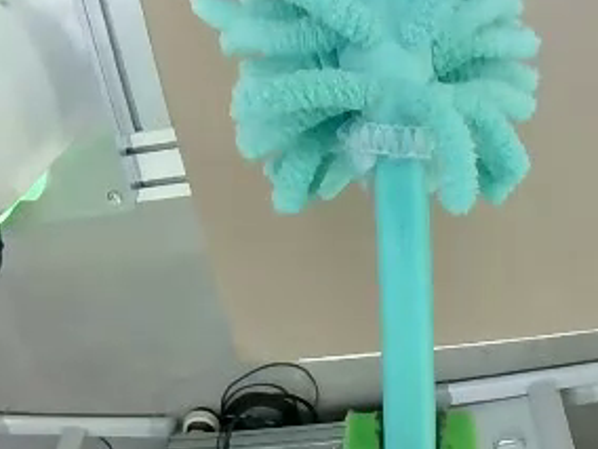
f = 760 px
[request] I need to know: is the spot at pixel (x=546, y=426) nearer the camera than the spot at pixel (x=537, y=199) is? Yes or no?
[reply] No.
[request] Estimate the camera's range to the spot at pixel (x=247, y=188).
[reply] 43.0 cm.
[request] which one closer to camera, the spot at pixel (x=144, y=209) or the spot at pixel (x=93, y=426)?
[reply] The spot at pixel (x=144, y=209).
